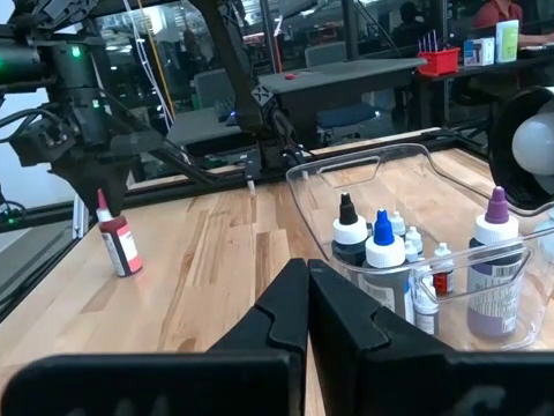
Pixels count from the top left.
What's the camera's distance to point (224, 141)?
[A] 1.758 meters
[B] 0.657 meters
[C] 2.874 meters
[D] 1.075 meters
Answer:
D
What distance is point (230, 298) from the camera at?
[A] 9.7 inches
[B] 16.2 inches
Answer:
B
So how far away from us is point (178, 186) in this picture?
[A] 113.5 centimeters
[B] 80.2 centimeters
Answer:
B
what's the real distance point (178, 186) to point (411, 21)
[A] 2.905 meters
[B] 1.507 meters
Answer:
A
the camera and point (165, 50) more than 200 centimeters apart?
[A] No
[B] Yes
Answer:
B
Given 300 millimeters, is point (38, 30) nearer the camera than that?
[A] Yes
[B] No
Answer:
B
